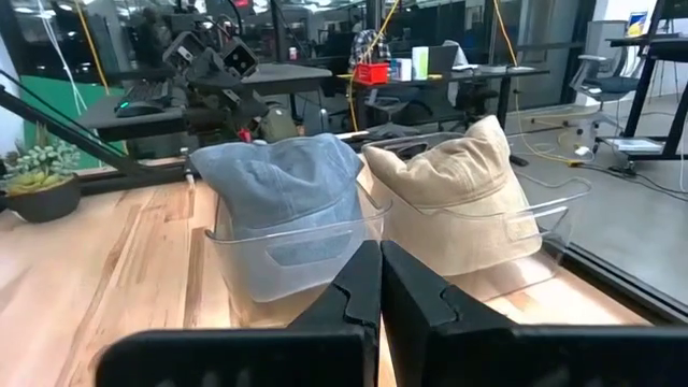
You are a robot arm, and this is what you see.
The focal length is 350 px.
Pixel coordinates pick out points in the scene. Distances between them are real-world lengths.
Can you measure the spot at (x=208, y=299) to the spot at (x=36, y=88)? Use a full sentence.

The 3D distance between the spot at (x=208, y=299) and the spot at (x=36, y=88) comes to 3.65 metres.

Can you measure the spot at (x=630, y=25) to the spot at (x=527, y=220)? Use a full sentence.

The 3D distance between the spot at (x=630, y=25) and the spot at (x=527, y=220) comes to 4.46 metres.

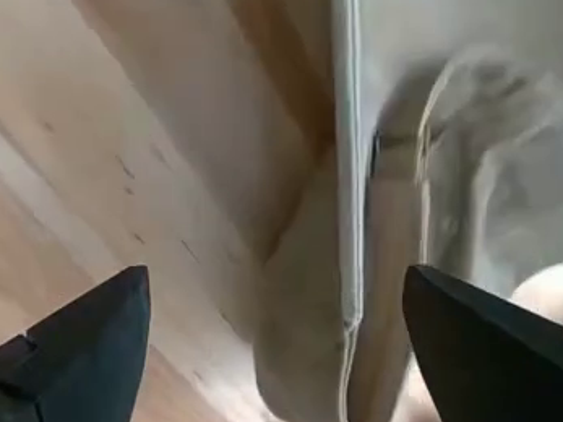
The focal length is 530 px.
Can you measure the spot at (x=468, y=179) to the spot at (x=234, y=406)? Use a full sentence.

The 3D distance between the spot at (x=468, y=179) and the spot at (x=234, y=406) comes to 0.15 metres.

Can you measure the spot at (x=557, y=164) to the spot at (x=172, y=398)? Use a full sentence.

The 3D distance between the spot at (x=557, y=164) and the spot at (x=172, y=398) comes to 0.20 metres.

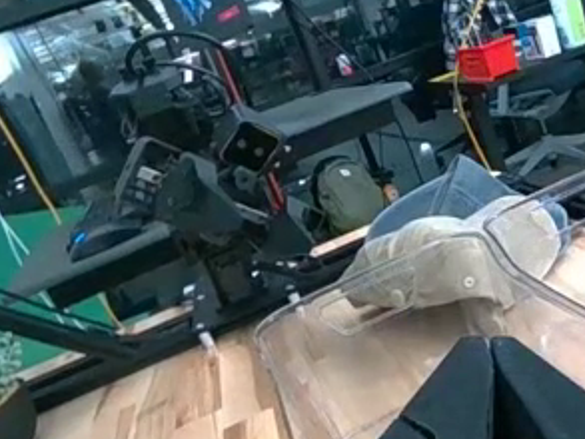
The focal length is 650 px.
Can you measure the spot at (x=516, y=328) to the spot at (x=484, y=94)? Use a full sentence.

The 3D distance between the spot at (x=516, y=328) and the spot at (x=484, y=94) comes to 2.04 metres.

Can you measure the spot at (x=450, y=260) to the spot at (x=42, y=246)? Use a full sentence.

The 3D distance between the spot at (x=450, y=260) and the spot at (x=42, y=246) comes to 1.11 metres.

